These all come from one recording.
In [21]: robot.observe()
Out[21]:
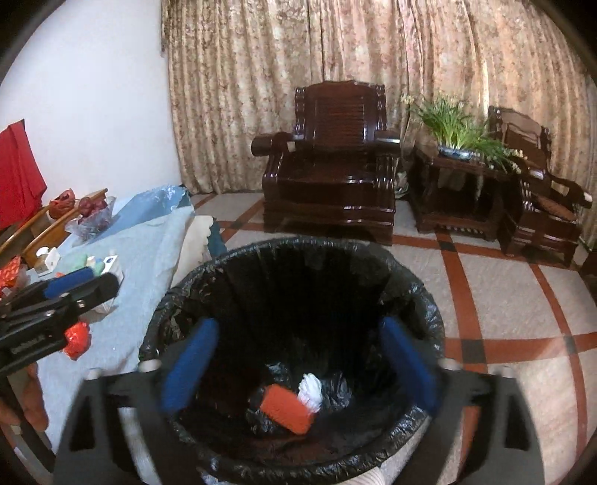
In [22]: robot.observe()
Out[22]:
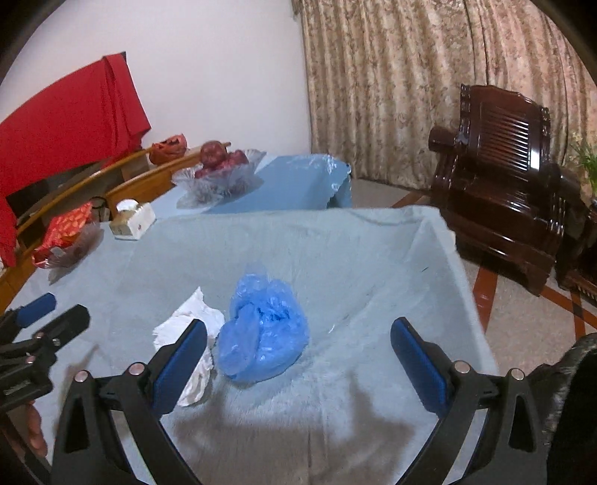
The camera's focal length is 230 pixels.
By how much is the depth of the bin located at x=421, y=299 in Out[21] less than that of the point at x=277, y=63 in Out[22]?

54.6 inches

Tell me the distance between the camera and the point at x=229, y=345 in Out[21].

14.2 inches

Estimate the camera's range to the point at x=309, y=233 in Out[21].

55.3 inches

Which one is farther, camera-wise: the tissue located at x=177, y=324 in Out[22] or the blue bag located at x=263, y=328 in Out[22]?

the tissue

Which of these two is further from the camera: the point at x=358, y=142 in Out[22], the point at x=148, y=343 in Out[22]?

the point at x=358, y=142 in Out[22]

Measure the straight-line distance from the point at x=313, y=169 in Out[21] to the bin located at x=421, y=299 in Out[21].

52.8 inches

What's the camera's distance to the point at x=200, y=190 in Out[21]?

96.1 inches

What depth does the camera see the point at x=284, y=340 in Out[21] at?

16.5 inches

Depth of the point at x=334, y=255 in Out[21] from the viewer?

13.3 inches

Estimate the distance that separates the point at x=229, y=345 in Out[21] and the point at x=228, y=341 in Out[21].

0.3 inches

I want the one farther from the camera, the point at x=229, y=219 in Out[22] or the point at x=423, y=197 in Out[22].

the point at x=423, y=197 in Out[22]

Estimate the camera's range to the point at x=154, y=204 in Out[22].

26.0 inches

